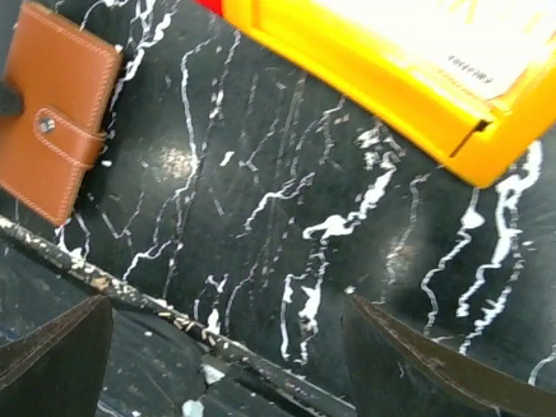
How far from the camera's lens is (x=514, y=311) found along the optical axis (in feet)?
0.675

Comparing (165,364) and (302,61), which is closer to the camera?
(302,61)

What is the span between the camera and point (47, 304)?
31.7cm

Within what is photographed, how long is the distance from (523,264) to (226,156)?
0.138 m

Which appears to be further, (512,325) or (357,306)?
(512,325)

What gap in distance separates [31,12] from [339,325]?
0.766 ft

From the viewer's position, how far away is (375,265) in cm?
22.6

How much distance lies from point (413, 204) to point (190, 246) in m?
0.115

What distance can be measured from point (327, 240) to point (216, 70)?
0.321 ft

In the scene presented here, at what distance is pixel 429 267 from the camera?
0.712 ft

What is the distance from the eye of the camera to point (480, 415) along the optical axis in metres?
0.070

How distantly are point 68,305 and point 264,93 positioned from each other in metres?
0.188

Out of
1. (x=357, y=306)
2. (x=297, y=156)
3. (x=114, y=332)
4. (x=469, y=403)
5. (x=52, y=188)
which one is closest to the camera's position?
(x=469, y=403)

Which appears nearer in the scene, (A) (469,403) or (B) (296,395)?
(A) (469,403)

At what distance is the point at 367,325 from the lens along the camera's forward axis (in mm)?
124

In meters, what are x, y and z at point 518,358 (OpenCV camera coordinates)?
(0.097, 0.061, 0.207)

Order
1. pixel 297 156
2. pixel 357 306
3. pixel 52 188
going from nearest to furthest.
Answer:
pixel 357 306 → pixel 297 156 → pixel 52 188

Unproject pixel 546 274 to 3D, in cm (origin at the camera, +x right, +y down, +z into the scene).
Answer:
(10.3, 2.6, 20.0)

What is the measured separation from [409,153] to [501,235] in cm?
4.8

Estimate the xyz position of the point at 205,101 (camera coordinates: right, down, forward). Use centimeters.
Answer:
(-3.6, -5.3, 25.0)

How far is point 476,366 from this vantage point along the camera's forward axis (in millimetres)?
95

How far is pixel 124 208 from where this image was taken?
0.278 metres

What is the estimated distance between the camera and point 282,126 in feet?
0.775
